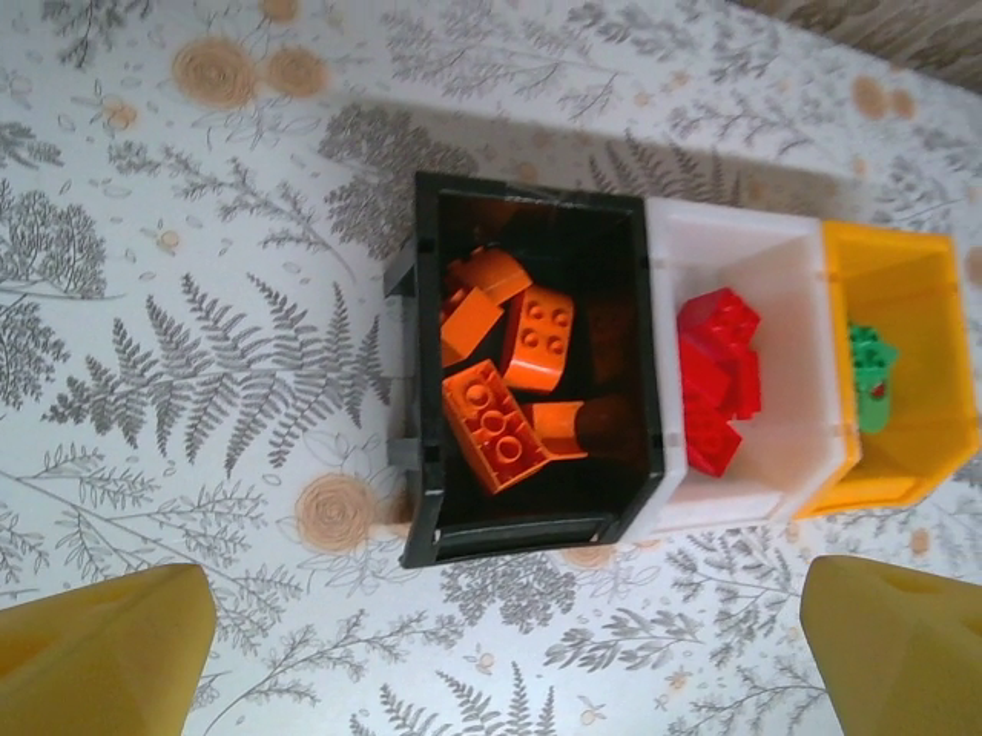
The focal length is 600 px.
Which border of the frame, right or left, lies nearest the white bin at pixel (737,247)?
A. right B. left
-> A
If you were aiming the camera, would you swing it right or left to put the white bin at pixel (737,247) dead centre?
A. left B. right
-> B
